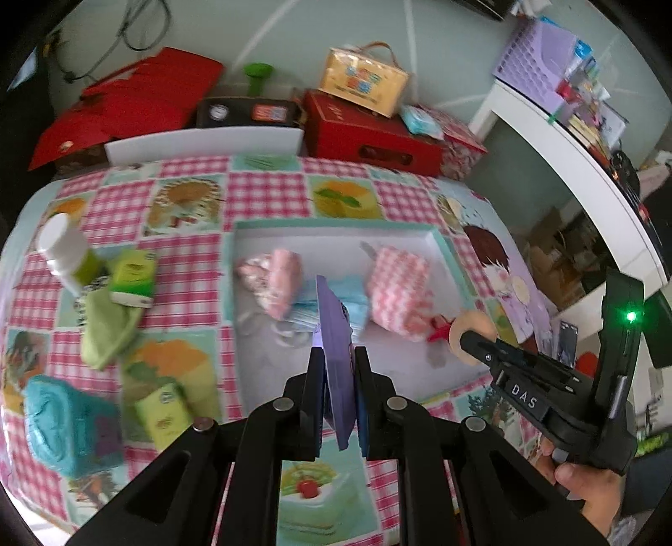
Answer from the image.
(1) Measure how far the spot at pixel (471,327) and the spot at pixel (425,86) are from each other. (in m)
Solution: approx. 0.787m
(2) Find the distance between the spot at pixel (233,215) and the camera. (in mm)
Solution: approx. 317mm
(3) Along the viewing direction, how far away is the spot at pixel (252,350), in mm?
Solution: approx. 237mm
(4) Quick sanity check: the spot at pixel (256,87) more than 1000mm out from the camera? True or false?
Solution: false
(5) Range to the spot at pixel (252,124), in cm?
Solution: approx. 38.3cm
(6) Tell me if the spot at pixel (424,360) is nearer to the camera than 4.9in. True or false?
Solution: false
